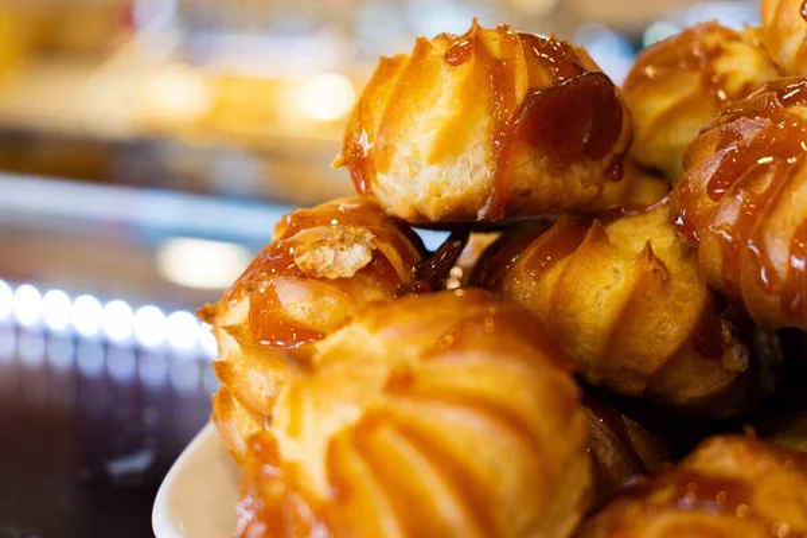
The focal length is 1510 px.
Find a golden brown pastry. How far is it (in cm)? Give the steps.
Pixel: (486, 129)
Endpoints: (346, 140), (628, 119)
Apparent span = sqrt((628 - 346)^2 + (140 - 119)^2) = 283 px
Real span: about 4.8 cm
Depth = focal length * real span / apparent span = 1510 * 4.8 / 283 = 25.6 cm
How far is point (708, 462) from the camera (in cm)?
22.8
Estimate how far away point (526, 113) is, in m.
0.252
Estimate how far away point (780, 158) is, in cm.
23.3
